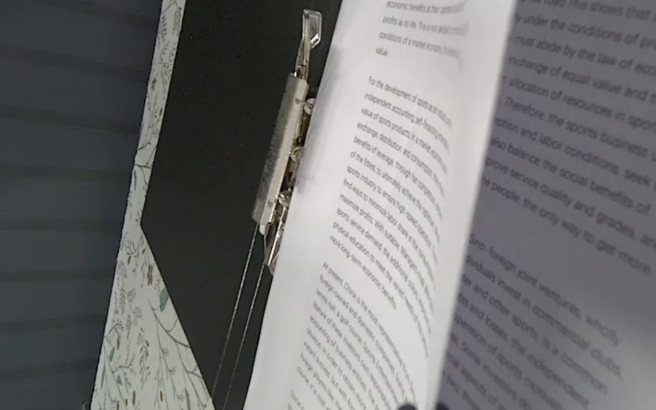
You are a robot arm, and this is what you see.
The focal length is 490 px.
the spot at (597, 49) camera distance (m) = 0.123
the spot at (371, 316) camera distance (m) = 0.206
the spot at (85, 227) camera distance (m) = 0.635
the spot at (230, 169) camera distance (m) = 0.344
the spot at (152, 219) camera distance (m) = 0.492
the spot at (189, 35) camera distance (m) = 0.438
